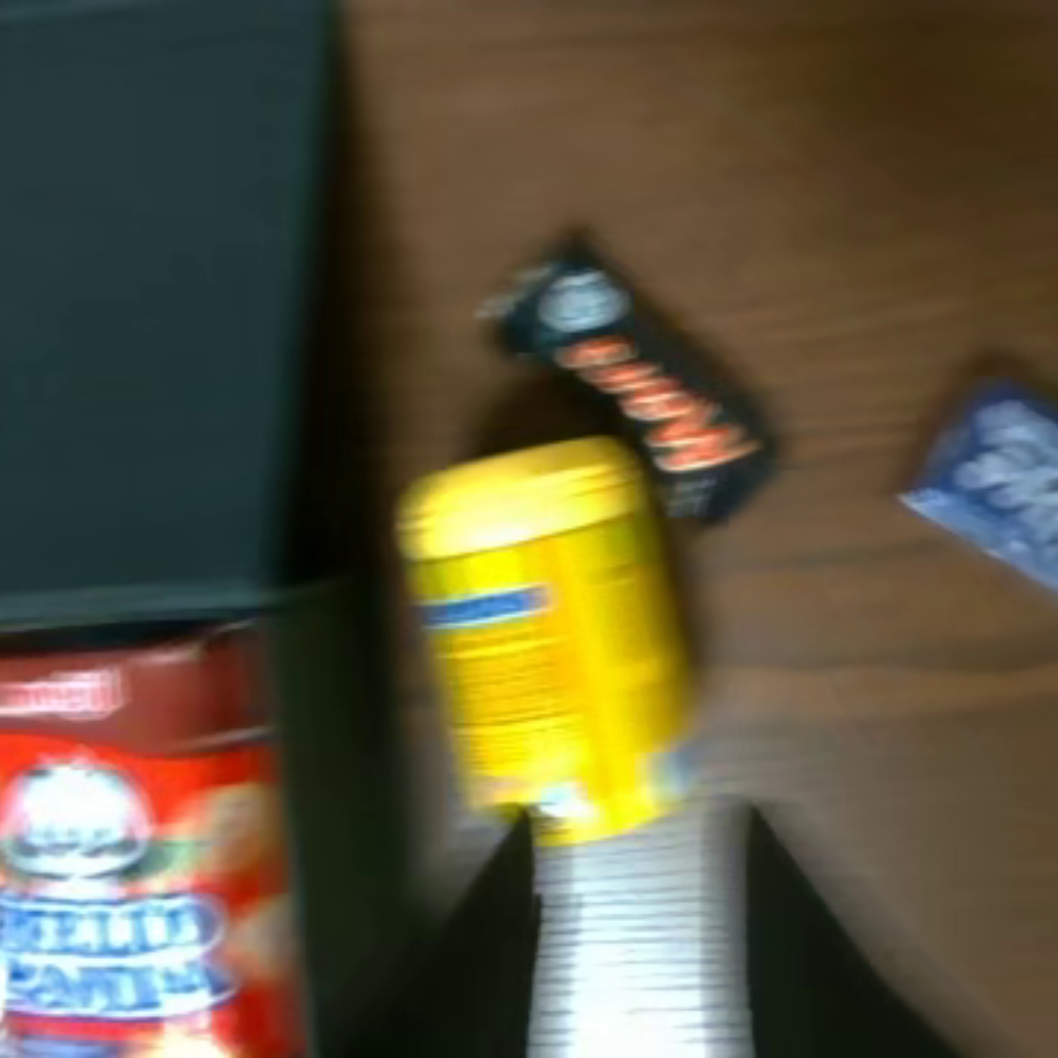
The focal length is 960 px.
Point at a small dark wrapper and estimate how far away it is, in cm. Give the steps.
Pixel: (580, 324)
Edge pixels: (528, 271), (748, 495)
Size in the image = √((748 - 528)² + (495 - 271)²) = 314 px
True size ≈ 8.4 cm
Distance = focal length · true size / size in the image = 960 · 8.4 / 314 = 25.7 cm
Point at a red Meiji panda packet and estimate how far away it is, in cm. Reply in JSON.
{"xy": [136, 900], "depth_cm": 20.4}
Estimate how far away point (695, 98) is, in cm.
26.3
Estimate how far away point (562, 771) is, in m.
0.221
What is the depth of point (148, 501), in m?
0.211
